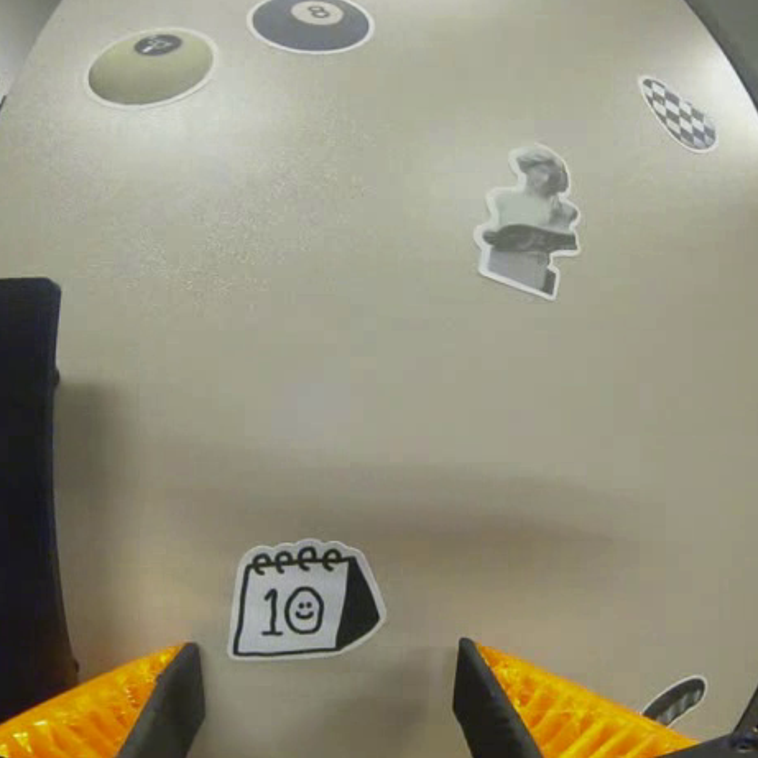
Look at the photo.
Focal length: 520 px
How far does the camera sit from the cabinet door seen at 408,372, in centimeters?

Approximately 14.7 centimeters.

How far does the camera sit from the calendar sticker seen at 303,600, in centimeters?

Approximately 14.6 centimeters.

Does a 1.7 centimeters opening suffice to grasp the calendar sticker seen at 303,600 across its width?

No.

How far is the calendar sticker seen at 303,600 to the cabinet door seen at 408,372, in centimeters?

Approximately 8.1 centimeters.

